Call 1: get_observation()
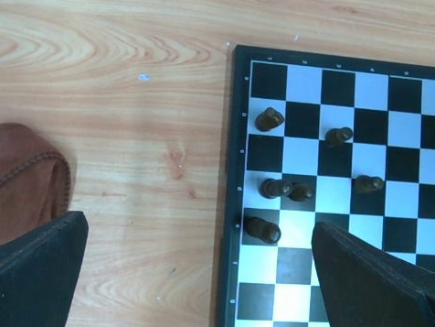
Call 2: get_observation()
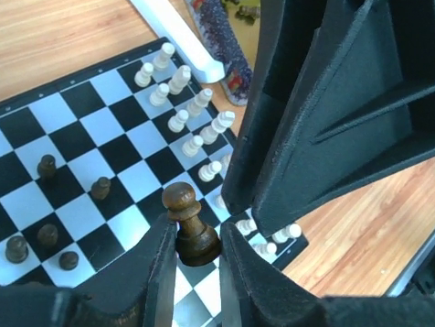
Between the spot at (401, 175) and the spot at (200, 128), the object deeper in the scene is the spot at (401, 175).
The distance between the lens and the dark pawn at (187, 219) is 12.5 cm.
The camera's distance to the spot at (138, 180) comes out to 37.0 cm.
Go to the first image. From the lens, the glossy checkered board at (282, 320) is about 33.4 cm away.
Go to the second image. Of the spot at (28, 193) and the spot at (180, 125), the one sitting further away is the spot at (180, 125).
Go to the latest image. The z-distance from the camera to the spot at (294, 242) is 43.0 cm.
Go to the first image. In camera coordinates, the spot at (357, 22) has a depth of 38.3 cm.
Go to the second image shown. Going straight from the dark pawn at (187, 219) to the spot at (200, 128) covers 30.4 cm.
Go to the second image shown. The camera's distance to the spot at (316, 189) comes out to 14.5 cm.
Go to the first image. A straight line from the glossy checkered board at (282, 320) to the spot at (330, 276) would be 22.9 cm long.
